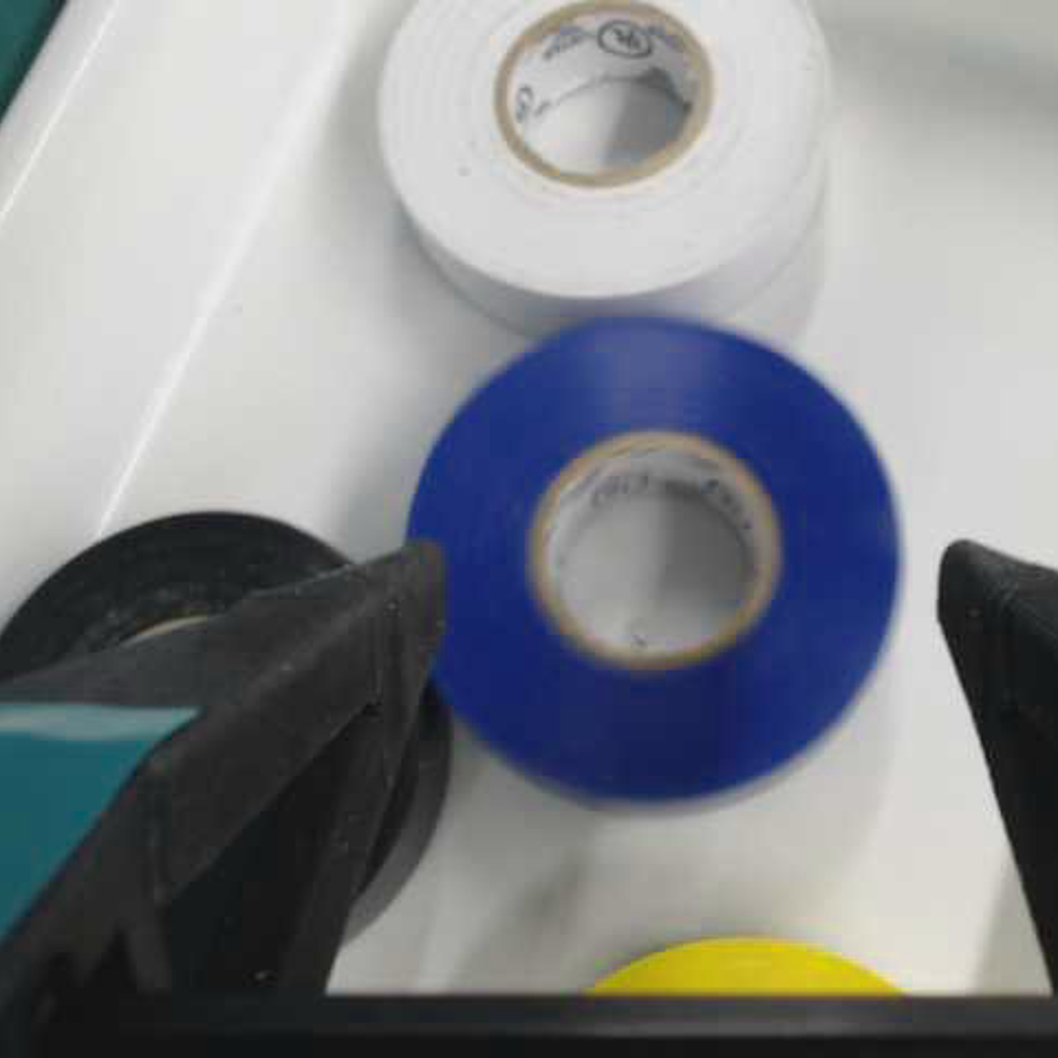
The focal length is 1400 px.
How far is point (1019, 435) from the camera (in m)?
0.235
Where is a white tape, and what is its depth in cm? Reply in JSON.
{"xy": [682, 230], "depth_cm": 22.6}
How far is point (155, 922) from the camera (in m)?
0.104
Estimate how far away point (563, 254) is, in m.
0.226
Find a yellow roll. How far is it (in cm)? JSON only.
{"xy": [713, 968], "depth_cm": 19.5}
